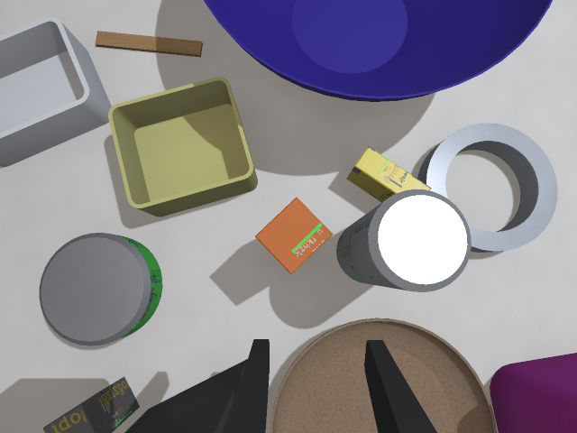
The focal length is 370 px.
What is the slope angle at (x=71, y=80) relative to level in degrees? Around 0°.
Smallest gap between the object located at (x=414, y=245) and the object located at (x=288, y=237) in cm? Around 1.4 cm.
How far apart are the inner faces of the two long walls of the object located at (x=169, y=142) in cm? Around 8.0 cm.
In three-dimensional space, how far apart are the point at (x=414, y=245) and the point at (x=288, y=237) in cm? Around 7.2 cm.
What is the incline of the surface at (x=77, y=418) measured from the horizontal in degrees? Around 0°.
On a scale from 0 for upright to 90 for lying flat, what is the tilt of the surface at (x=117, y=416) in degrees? Around 0°.
